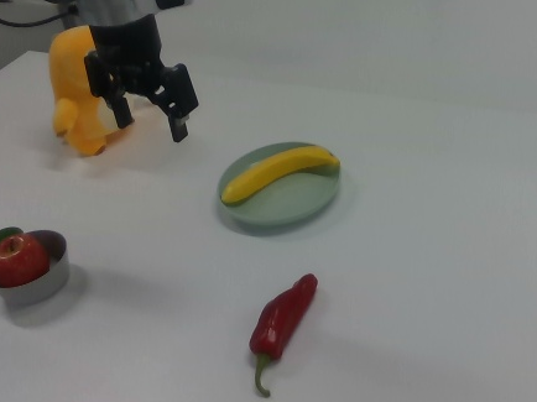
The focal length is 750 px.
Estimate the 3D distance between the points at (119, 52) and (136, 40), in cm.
2.5
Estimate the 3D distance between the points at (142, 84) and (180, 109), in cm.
5.4
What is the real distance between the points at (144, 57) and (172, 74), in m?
0.039
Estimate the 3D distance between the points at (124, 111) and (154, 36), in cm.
14.1
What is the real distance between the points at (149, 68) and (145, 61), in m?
0.012
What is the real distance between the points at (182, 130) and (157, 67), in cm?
8.5
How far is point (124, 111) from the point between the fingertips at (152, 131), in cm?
4.8
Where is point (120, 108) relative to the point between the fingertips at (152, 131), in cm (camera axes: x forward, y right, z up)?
0.3, -4.2, 3.0
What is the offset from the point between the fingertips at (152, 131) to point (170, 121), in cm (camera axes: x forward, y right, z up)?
-4.6, 3.2, 1.2
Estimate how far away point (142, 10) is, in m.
0.840
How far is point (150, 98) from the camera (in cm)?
90.3
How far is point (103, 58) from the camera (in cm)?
87.5
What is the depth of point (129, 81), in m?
0.914
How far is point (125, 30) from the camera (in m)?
0.851
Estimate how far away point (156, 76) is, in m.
0.889
